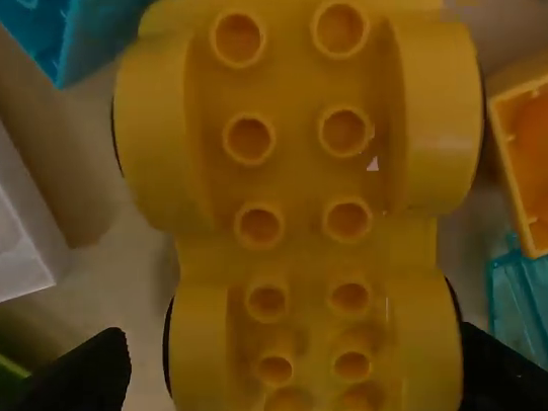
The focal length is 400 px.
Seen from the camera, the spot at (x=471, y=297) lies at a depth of 0.10 metres.
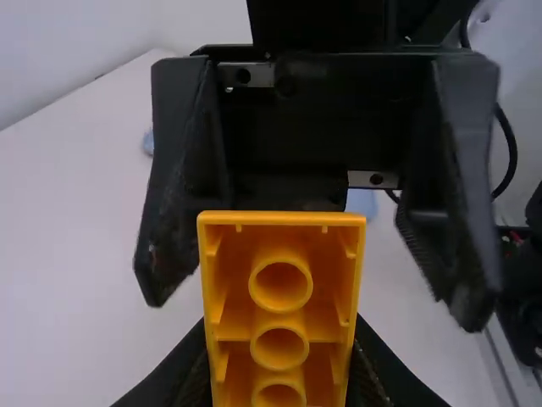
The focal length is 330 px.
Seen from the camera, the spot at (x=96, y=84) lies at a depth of 0.62 metres.
